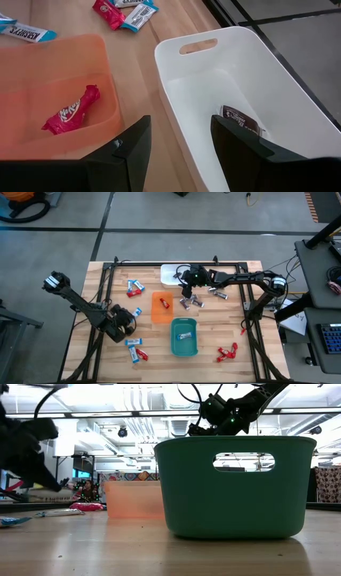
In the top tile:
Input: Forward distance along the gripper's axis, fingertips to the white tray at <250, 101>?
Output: 14.1 centimeters
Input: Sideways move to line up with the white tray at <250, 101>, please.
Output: right 10.9 centimeters
